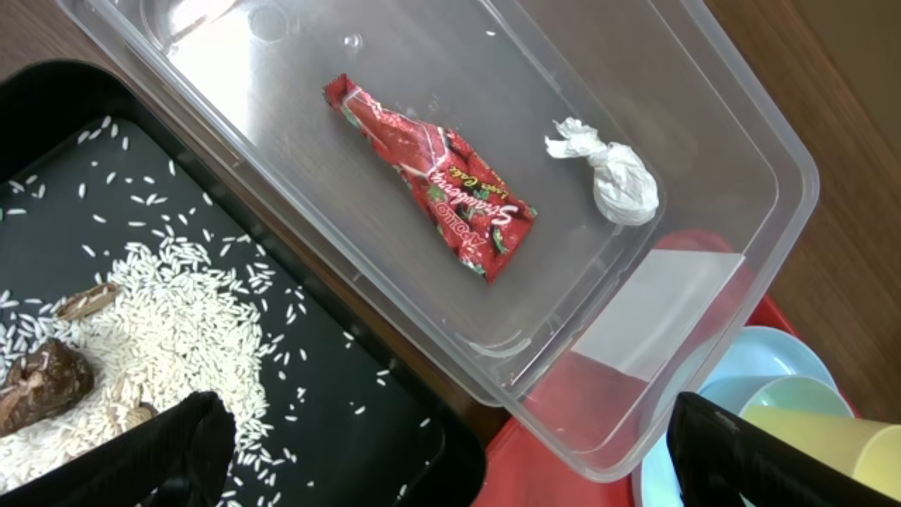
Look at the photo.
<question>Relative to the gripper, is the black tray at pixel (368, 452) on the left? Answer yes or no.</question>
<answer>Yes.</answer>
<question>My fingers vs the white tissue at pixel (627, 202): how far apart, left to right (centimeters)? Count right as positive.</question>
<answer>10</answer>
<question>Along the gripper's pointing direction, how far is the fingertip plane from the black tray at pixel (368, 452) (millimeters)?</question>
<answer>104</answer>
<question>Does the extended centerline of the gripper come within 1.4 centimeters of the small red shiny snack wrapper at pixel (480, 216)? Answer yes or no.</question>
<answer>No.</answer>
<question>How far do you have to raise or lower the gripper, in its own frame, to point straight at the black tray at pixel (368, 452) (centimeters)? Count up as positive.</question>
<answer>-13</answer>
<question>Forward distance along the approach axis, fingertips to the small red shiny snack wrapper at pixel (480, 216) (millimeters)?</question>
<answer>172</answer>
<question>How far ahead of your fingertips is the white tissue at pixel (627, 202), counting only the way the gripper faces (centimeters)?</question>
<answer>19</answer>
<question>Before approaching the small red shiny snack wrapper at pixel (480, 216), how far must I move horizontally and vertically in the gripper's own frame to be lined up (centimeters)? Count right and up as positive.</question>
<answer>2, -2</answer>
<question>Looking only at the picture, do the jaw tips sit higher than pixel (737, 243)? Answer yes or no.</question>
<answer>No.</answer>
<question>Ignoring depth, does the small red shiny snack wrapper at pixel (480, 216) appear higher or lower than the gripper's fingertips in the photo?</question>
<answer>Higher.</answer>
